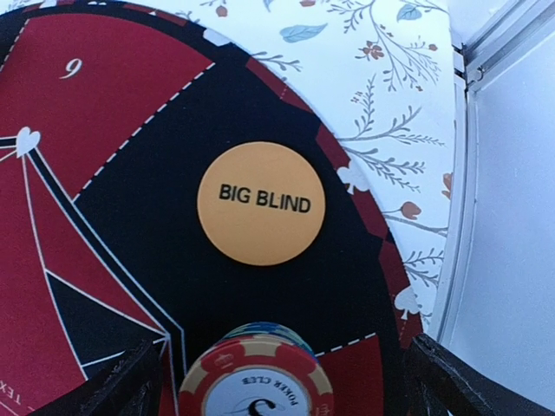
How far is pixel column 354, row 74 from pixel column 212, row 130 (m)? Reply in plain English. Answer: The distance is about 0.08 m.
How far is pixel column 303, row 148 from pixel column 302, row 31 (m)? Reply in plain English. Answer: The distance is about 0.07 m.
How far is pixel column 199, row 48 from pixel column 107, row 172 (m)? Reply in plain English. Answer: The distance is about 0.07 m.
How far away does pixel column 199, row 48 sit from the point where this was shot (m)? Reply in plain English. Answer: Estimated at 0.12 m.
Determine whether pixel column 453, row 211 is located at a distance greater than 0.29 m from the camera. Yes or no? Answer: No
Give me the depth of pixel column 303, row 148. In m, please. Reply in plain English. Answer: It's 0.12 m away.
